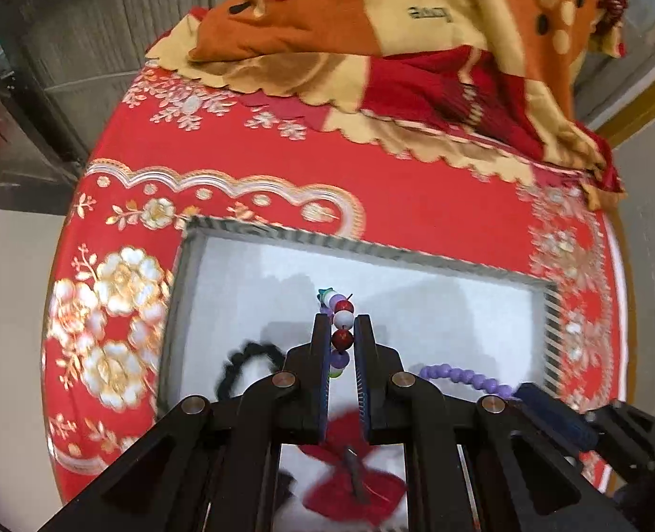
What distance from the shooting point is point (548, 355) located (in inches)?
8.62

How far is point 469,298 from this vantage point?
24.0cm

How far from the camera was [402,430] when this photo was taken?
6.7 cm

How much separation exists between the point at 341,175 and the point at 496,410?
22.5 centimetres

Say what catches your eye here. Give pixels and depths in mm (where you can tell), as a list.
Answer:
- multicoloured bead bracelet (342, 319)
- red bow (352, 480): 168 mm
- white tray (439, 277): 237 mm

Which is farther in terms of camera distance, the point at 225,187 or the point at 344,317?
the point at 225,187

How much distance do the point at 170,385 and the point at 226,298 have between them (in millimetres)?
76

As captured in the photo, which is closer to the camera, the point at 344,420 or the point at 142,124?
the point at 344,420

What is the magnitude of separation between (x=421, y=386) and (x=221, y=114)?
281mm

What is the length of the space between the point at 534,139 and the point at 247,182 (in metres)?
0.377

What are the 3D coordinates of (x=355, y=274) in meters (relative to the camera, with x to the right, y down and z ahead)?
(0.022, 0.007, 0.225)

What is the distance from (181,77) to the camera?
24.7 centimetres

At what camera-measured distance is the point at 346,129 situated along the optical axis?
0.260 m

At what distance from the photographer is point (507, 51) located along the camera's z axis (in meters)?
0.235

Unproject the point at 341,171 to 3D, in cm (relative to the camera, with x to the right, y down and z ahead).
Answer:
(1.2, -8.5, 25.2)

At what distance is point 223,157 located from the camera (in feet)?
0.771

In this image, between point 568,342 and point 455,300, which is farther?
point 568,342

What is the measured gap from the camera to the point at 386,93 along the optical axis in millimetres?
258
